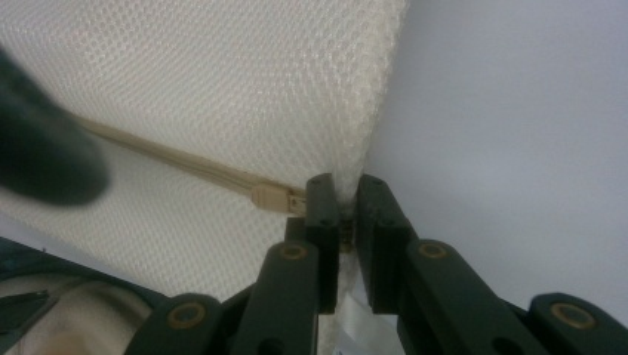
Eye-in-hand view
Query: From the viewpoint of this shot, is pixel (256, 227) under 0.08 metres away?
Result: No.
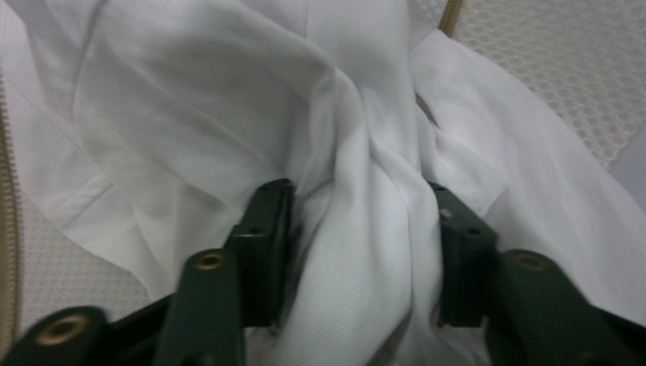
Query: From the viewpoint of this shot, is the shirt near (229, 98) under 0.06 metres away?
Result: No.
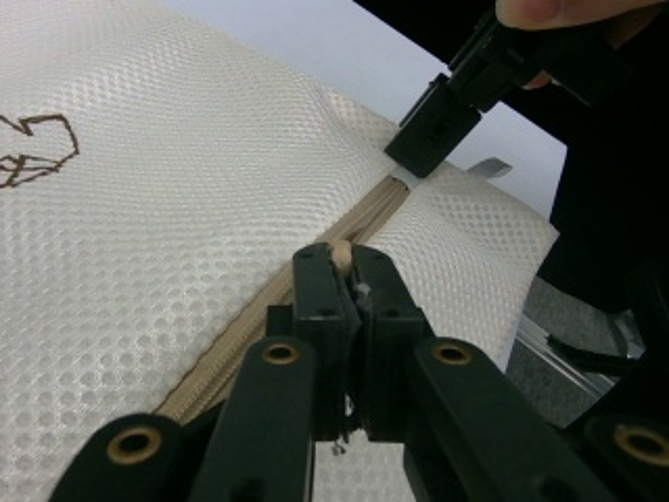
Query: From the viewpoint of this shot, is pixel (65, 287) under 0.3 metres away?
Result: Yes.
